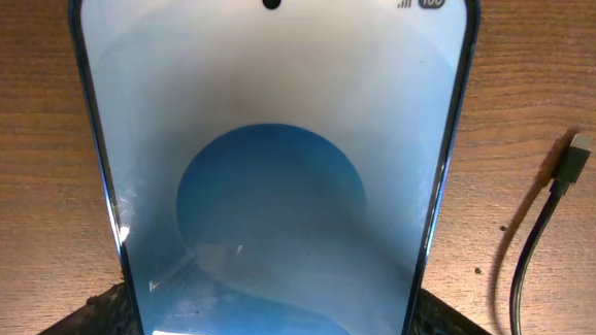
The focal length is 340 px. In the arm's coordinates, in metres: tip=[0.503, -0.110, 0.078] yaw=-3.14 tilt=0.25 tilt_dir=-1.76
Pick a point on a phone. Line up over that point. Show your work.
Phone: at (273, 104)
Spot straight below the gripper: (277, 304)
Offset right in the picture: about -0.002 m
Offset up in the picture: about 0.054 m
Picture right, in the arm's axes = (cos(yaw), sin(yaw)) = (cos(-3.14), sin(-3.14)) = (-1.000, -0.002)
Picture up, in the arm's axes = (-sin(yaw), cos(yaw)) = (0.002, -1.000)
Move = offset right * picture right + offset up * picture up = -0.002 * (-1.000, -0.002) + 0.054 * (0.002, -1.000) = (0.002, -0.054) m
New position = tip + move = (0.503, -0.110) + (0.002, -0.054) = (0.505, -0.164) m
Distance to move = sqrt(0.002^2 + (-0.054)^2) = 0.054 m
Lined up before the move (within 0.02 m)? 0.054 >= 0.02, so no
